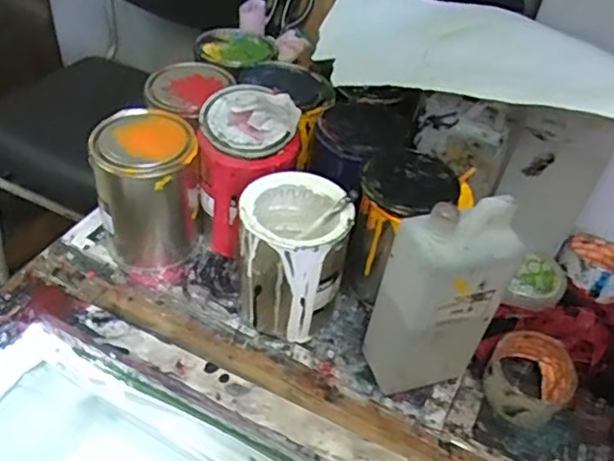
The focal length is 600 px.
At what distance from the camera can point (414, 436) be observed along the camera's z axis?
56.8cm

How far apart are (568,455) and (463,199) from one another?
0.266 m

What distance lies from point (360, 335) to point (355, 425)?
0.106 m

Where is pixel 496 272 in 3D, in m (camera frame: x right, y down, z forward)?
(0.159, 0.035, 0.499)

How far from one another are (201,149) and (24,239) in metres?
0.835

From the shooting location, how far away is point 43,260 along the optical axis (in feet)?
2.223

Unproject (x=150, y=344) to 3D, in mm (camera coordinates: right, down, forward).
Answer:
(-142, 103, 538)

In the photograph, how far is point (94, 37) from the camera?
1.271 m

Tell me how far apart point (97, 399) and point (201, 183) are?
9.59 inches

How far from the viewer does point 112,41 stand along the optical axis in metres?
1.136

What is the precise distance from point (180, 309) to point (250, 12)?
1.366 feet

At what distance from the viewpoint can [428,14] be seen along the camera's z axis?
791 mm

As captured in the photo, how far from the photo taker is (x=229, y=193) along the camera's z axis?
24.98 inches

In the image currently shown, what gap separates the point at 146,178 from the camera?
593 millimetres

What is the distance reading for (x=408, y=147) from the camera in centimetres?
64.4

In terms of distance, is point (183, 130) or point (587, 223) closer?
point (183, 130)

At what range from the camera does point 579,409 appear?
1.995 feet

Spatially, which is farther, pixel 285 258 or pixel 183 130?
pixel 183 130

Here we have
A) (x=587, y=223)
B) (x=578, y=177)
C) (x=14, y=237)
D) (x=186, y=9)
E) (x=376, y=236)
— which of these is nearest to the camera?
(x=376, y=236)

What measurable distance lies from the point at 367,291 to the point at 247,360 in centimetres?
15.7

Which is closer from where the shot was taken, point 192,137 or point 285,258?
point 285,258

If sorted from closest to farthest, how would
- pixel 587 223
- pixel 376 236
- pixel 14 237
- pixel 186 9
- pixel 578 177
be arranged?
pixel 376 236 < pixel 578 177 < pixel 587 223 < pixel 186 9 < pixel 14 237

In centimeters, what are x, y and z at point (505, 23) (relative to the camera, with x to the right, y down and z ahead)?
(25.3, -26.4, 76.0)
